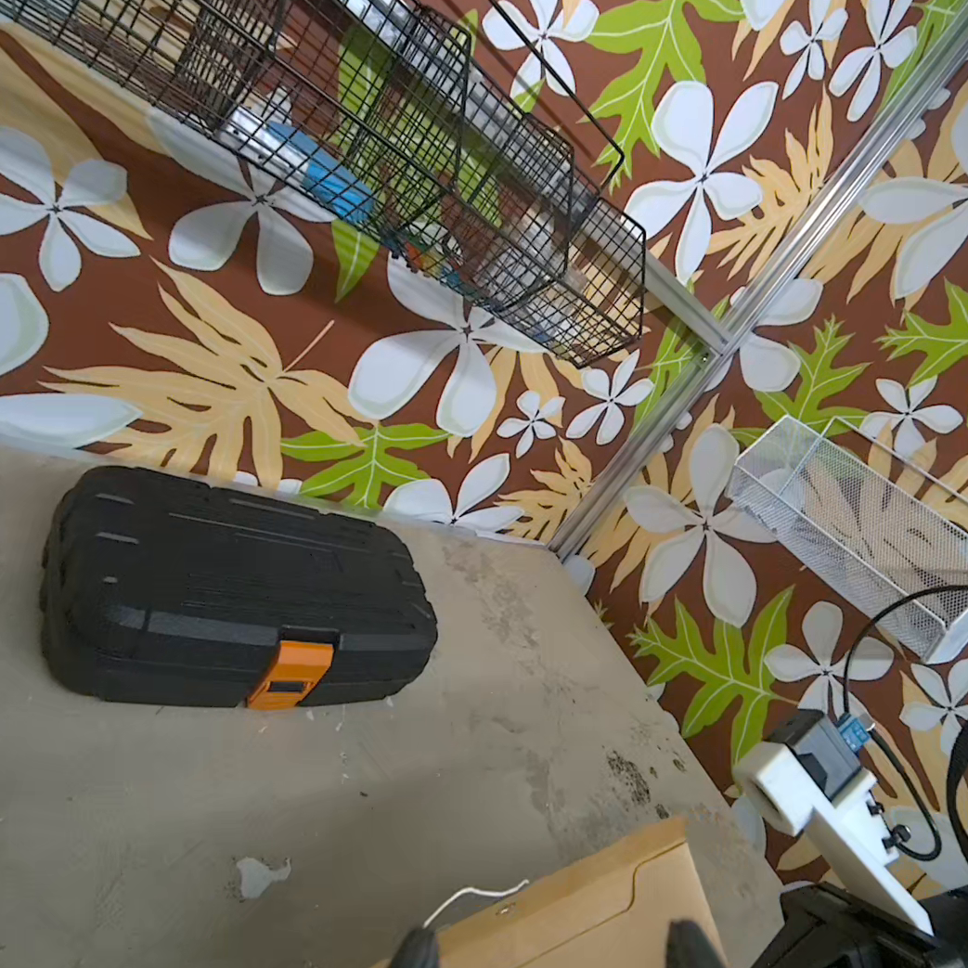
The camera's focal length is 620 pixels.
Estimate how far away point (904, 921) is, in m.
0.270
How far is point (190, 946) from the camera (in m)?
0.291
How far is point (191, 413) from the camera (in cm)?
53.9
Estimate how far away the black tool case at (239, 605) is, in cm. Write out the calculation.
True span ≈ 13.6 cm
Edge pixels: (231, 705), (248, 494)
Span in pixels = √((248 − 231)² + (705 − 494)²) = 212 px
Distance = focal length × true span ÷ span in pixels = 620 × 13.6 ÷ 212 = 39.8 cm
